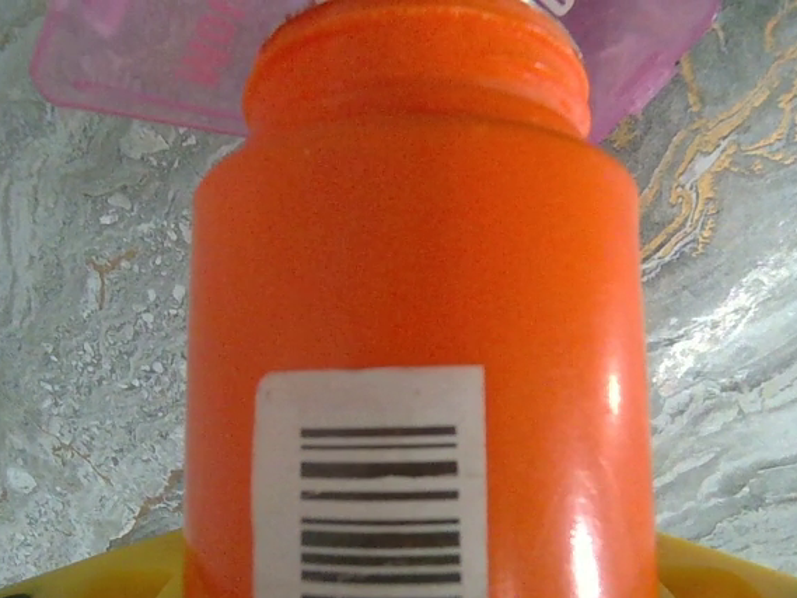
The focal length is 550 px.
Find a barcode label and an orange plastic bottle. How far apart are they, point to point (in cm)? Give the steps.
Barcode label: pixel (369, 458), depth ≈ 5.3 cm
Orange plastic bottle: pixel (419, 454), depth ≈ 5.3 cm
Difference in the image plane ≈ 0.5 cm
Depth difference = 5.3 − 5.3 = 0.0 cm
Total distance = √(difference in the image plane² + depth difference²) = √(0.5² + 0.0²) = 0.5 cm
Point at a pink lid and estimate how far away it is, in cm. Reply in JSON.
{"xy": [170, 62], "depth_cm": 10.9}
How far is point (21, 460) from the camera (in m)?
0.17
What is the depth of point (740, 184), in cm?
10.2
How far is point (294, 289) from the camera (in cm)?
5.6
